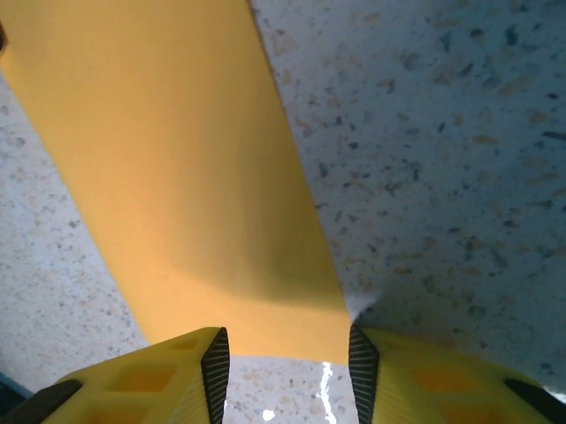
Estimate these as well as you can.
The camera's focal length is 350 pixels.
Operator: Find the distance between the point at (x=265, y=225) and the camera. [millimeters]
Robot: 91 mm
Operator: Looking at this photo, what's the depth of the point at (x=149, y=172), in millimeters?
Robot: 105 mm
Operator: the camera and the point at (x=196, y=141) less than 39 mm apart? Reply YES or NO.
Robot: NO
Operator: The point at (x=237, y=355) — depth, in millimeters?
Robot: 124 mm
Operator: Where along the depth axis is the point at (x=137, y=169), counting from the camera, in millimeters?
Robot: 107 mm
